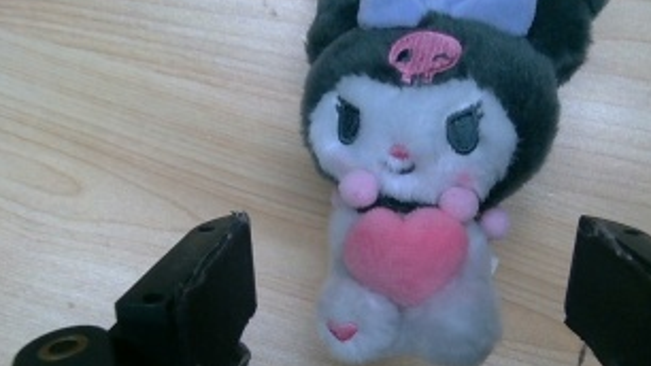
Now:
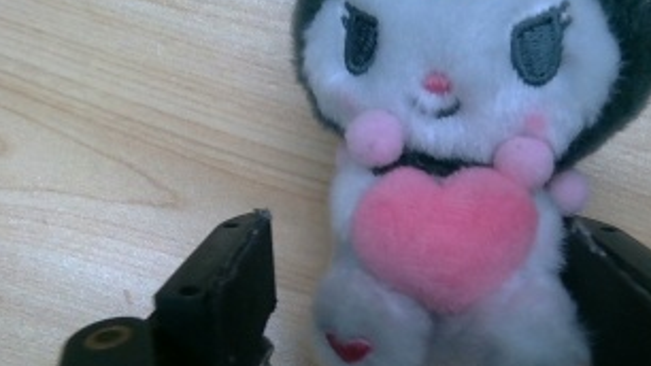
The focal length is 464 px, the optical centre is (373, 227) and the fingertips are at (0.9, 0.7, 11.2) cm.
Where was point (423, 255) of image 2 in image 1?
[390, 266]
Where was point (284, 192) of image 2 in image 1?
[291, 222]
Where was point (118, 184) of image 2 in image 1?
[164, 216]
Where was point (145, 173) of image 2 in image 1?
[186, 208]
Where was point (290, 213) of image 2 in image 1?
[296, 238]
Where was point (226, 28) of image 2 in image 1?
[248, 100]
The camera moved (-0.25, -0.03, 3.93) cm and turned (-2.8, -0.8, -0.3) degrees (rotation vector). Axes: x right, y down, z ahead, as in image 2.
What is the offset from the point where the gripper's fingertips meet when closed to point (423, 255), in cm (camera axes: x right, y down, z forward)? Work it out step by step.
Same point in image 1: (390, 266)
Lens distortion: small
With the camera's turn undone = (390, 266) rotated by (2.8, 0.8, 0.3) degrees = (396, 243)
Disparity in x = 396 - 423 = -27 px
Pixels from centre = 396 - 373 = 23 px
Depth = (focal length × move right - pixels from centre × move ahead) / disparity = (464 × (-0.25) - 23 × 3.93) / (-27) = (-116 - 90.39) / (-27) = -206.39 / (-27) = 7.6 cm
Right of the camera = (x - centre x) × depth / focal length = (423 - 373) × 7.6 / 464 = 0.8 cm
Down from the camera = (y - centre y) × depth / focal length = (255 - 227) × 7.6 / 464 = 0.5 cm
From the fingertips = (right, down, depth) - fingertips = (0.8, 0.5, 7.6) - (0.9, 0.7, 11.2) = (-0.1, -0.2, -3.6) cm
Would closing now pinch that exact spot? maybe
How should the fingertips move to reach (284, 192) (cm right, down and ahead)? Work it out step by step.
Same point in image 1: (291, 222)
Lens distortion: small
With the camera's turn undone = (291, 222) rotated by (2.8, 0.8, 0.3) degrees = (298, 199)
Disparity in x = 298 - 284 = 14 px
Pixels from centre = 298 - 373 = -75 px
Depth = (focal length × move right - pixels from centre × move ahead) / disparity = (464 × (-0.25) - (-75) × 3.93) / 14 = (-116 - (-294.75)) / 14 = 178.75 / 14 = 12.8 cm
Right of the camera = (x - centre x) × depth / focal length = (284 - 373) × 12.8 / 464 = -2.5 cm
Down from the camera = (y - centre y) × depth / focal length = (192 - 227) × 12.8 / 464 = -1.0 cm
From the fingertips = (right, down, depth) - fingertips = (-2.5, -1.0, 12.8) - (0.9, 0.7, 11.2) = (-3.4, -1.7, 1.6) cm
Would closing now pinch that exact spot? no
